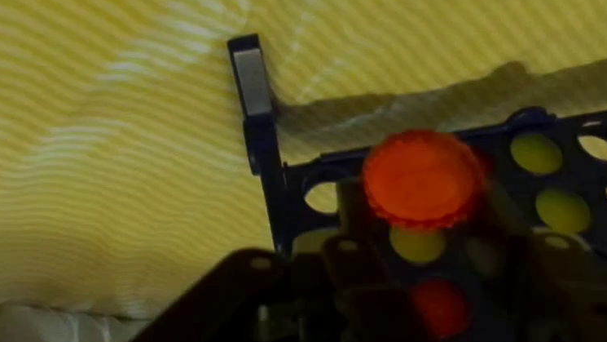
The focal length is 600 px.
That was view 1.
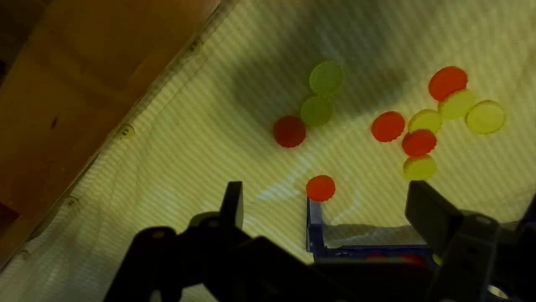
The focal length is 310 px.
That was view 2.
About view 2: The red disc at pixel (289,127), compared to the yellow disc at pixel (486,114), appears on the left side in the image.
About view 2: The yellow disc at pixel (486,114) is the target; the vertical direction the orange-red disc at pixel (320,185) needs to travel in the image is up.
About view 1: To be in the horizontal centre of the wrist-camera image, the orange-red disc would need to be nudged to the left.
